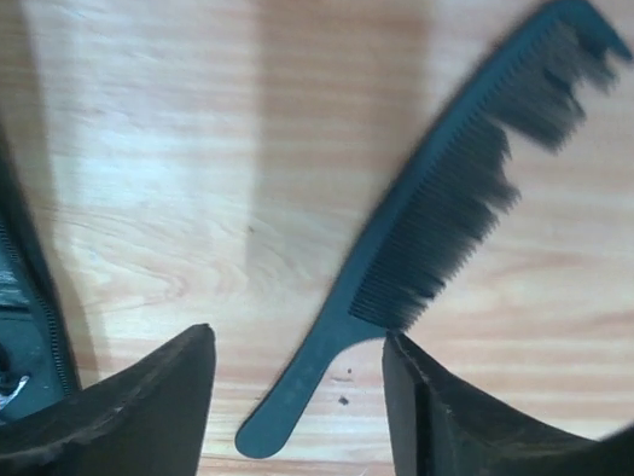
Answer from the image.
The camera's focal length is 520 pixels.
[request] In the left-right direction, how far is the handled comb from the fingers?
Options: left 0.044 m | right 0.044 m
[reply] right 0.044 m
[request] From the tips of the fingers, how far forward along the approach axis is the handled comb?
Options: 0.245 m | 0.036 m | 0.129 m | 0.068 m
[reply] 0.036 m
